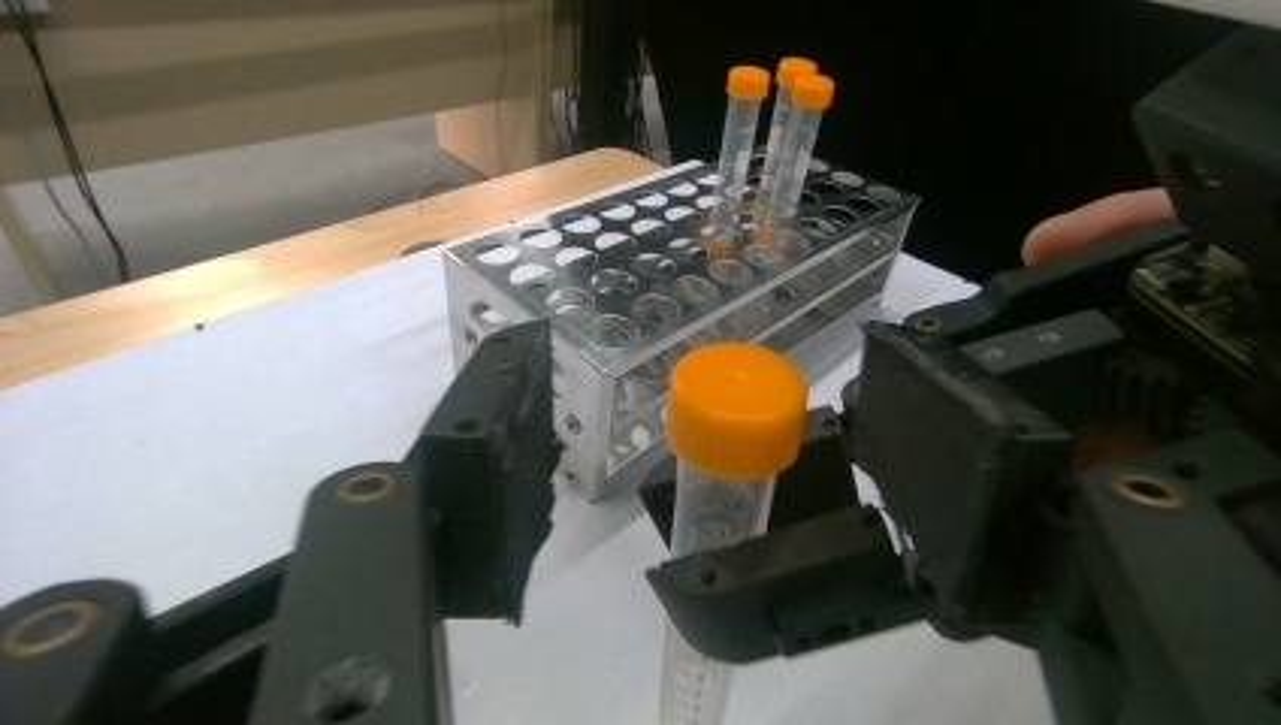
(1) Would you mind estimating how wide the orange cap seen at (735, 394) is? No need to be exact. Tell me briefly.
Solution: My estimate is 20 mm.
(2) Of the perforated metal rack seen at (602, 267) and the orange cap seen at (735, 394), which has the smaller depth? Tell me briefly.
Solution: That would be the orange cap.
